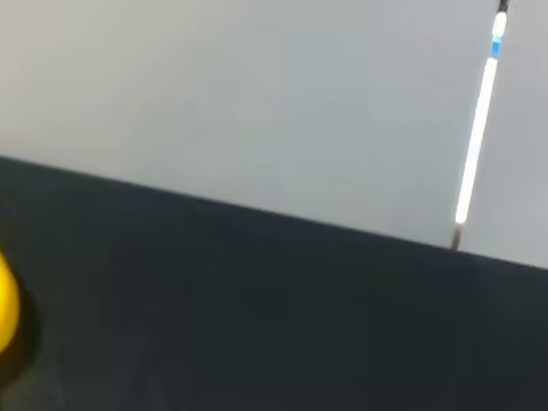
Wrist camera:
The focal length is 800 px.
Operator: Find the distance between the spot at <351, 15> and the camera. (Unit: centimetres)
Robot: about 39.7 centimetres
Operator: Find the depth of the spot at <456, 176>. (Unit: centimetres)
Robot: about 45.6 centimetres
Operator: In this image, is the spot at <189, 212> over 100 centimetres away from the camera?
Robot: no
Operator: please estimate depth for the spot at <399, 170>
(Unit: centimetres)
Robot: about 46.4 centimetres
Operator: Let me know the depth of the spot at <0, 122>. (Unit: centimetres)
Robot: about 52.3 centimetres
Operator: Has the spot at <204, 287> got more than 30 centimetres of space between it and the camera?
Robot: yes
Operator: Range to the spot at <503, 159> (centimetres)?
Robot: about 43.7 centimetres
